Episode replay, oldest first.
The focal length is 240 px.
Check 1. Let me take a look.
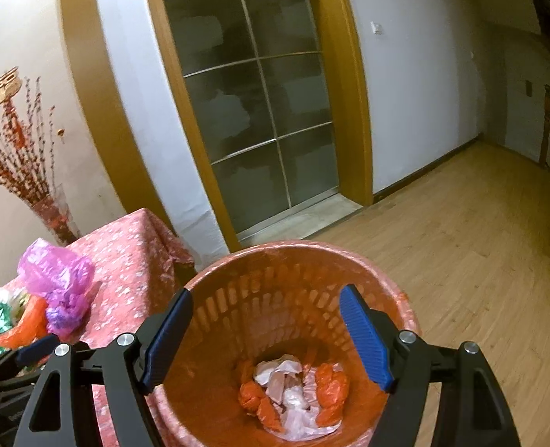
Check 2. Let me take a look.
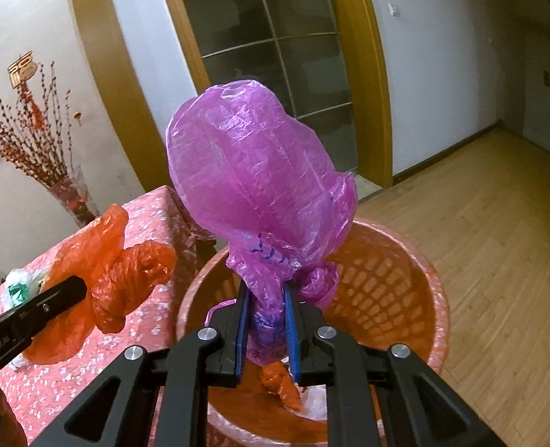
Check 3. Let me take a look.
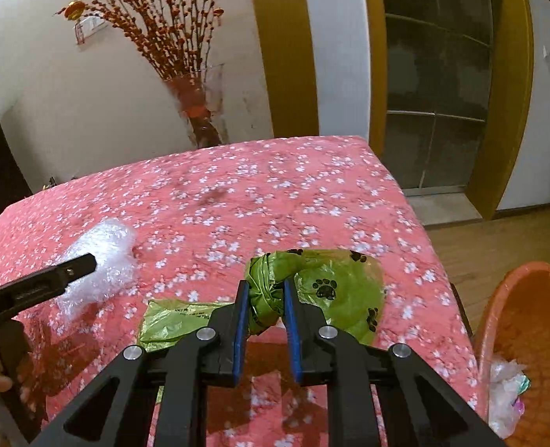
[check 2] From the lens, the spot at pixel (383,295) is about 30 centimeters away.
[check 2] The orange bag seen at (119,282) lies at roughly 14 centimeters from the camera.
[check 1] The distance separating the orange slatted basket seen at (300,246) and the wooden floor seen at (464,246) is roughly 138 centimeters.
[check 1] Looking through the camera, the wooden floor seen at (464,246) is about 112 centimeters away.
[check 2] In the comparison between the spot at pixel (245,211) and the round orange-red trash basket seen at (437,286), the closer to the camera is the spot at pixel (245,211).
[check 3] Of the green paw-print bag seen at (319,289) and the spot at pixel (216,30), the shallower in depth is the green paw-print bag seen at (319,289).
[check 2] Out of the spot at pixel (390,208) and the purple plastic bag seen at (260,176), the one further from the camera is the spot at pixel (390,208).
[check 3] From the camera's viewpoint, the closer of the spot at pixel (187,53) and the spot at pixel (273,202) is the spot at pixel (273,202).
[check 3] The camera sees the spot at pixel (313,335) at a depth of 8 centimeters.
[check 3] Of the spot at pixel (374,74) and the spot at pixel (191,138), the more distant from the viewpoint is the spot at pixel (374,74).
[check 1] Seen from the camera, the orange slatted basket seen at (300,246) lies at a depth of 31 centimeters.
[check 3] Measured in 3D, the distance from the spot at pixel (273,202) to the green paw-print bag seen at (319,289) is 15 centimeters.
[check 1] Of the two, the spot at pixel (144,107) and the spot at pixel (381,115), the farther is the spot at pixel (381,115).
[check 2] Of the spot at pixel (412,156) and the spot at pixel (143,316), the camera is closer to the spot at pixel (143,316).
